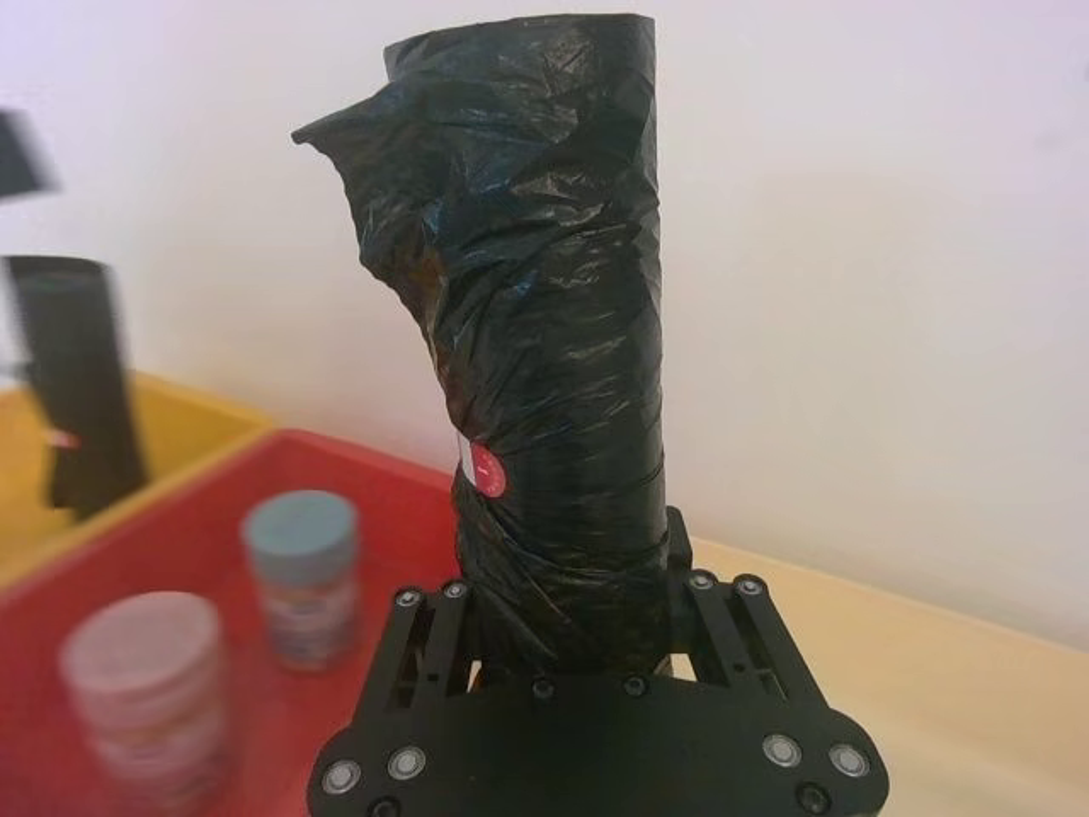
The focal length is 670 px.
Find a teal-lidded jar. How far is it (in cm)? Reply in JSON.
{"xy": [300, 535], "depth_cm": 30.6}
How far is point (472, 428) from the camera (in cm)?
11.6
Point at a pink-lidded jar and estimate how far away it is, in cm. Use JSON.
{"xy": [142, 664], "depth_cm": 23.7}
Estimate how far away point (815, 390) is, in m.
0.315
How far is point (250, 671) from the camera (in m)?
0.331
